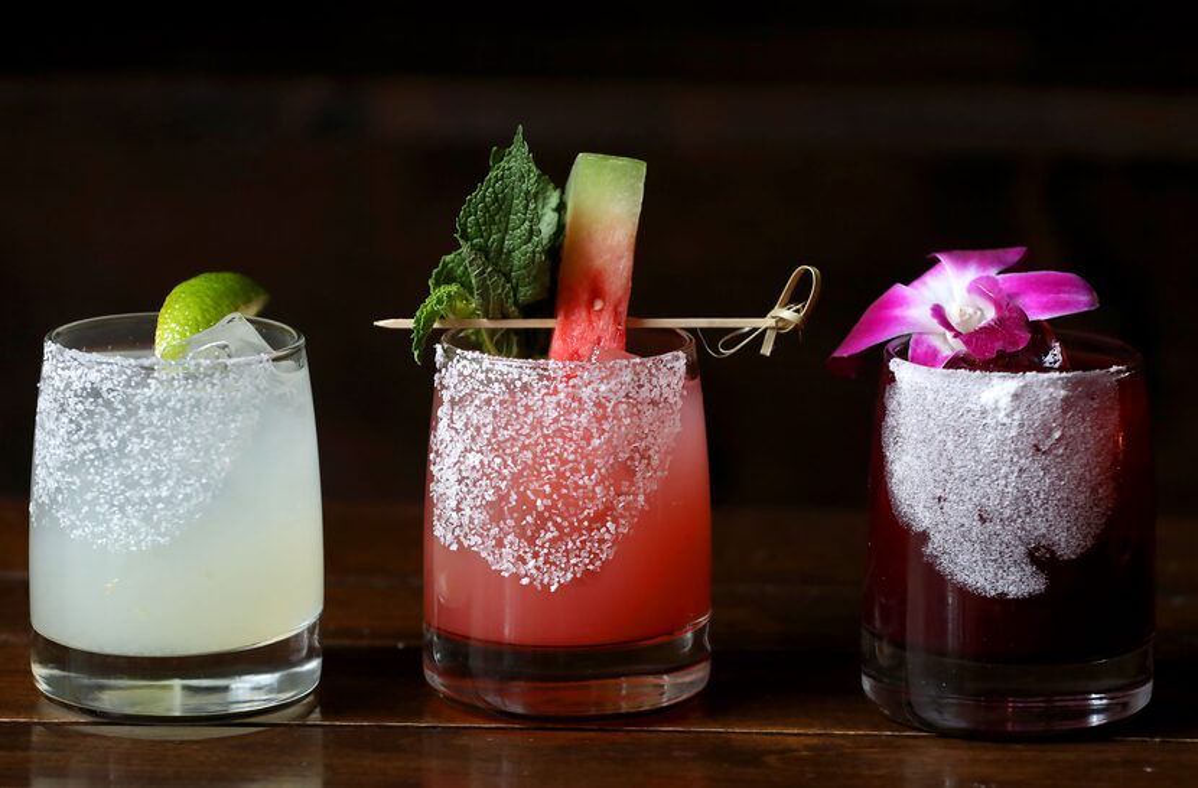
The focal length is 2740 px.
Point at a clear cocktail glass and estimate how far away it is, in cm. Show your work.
Position in the image: (173, 524)
Endpoints: (150, 313), (185, 715)
Size in pixels = sqrt((185 - 150)^2 + (715 - 313)^2) = 404 px
Real size: about 10.7 cm
Depth = focal length * real size / size in pixels = 2740 * 10.7 / 404 = 72.6 cm
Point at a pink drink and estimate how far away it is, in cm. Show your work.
Position in the image: (569, 531)
Endpoints: (560, 713), (575, 364)
Size in pixels = sqrt((575 - 560)^2 + (713 - 364)^2) = 349 px
Real size: about 9.3 cm
Depth = focal length * real size / size in pixels = 2740 * 9.3 / 349 = 73.0 cm
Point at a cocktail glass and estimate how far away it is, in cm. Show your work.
Position in the image: (1012, 546)
Endpoints: (995, 733), (1064, 335)
Size in pixels = sqrt((1064 - 995)^2 + (733 - 335)^2) = 404 px
Real size: about 10.6 cm
Depth = focal length * real size / size in pixels = 2740 * 10.6 / 404 = 71.9 cm
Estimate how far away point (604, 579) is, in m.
0.729
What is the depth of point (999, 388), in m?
0.703
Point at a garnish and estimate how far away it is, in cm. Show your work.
Position in the image: (970, 308)
Endpoints: (832, 354), (1089, 285)
Size in pixels = sqrt((1089 - 832)^2 + (354 - 285)^2) = 266 px
Real size: about 7.0 cm
Depth = focal length * real size / size in pixels = 2740 * 7.0 / 266 = 72.1 cm
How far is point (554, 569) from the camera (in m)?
0.727
